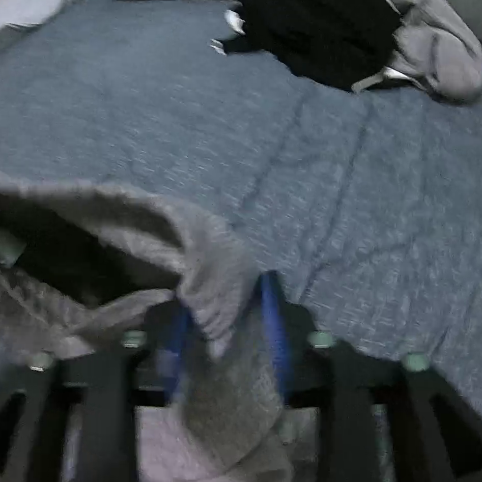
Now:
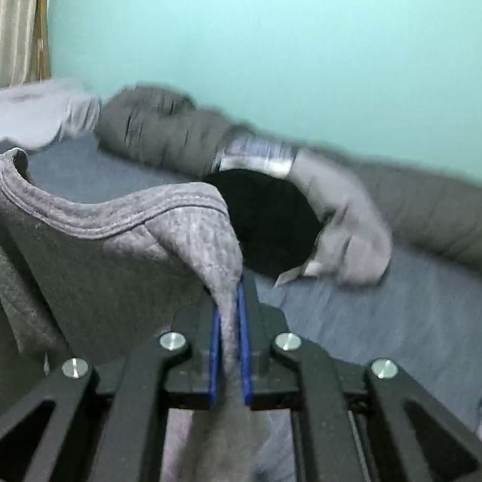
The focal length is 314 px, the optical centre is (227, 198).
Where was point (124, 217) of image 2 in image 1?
moved
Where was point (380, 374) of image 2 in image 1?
on the gripper
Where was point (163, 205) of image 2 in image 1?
moved
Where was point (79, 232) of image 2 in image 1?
moved
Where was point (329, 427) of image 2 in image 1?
on the gripper
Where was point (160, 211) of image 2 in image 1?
moved
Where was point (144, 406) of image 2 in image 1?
on the gripper
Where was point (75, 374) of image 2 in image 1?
on the gripper
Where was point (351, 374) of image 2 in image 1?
on the gripper
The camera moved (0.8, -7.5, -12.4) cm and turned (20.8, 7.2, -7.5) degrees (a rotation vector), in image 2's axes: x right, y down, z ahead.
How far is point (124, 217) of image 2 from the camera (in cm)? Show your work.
Same point in image 1: it moved, so can't triangulate
Depth by eye ≈ 13.0 cm
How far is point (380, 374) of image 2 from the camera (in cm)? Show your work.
Same point in image 1: it moves with the camera, so can't triangulate
Depth by eye ≈ 6.1 cm
